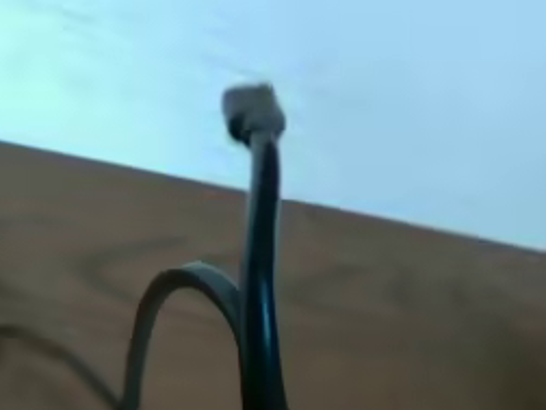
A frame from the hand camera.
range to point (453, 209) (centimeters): 79.2
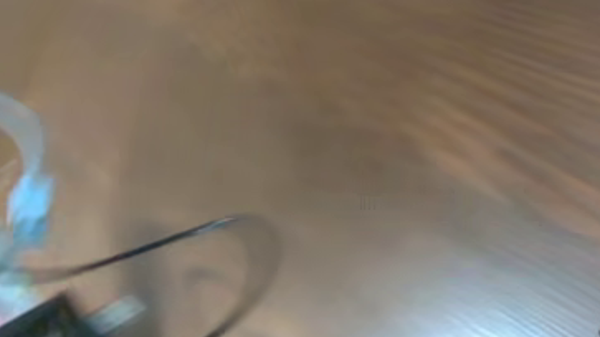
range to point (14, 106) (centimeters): 95.9
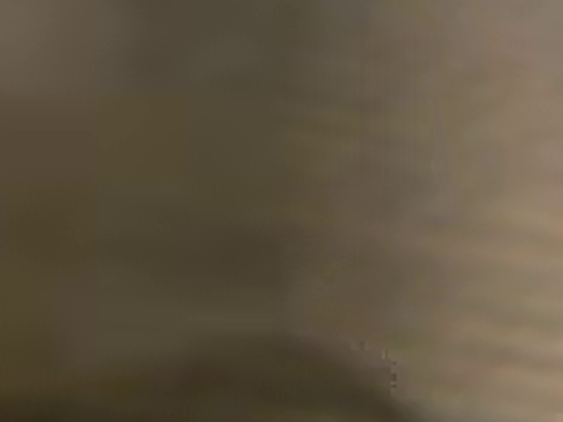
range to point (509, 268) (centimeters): 16.8
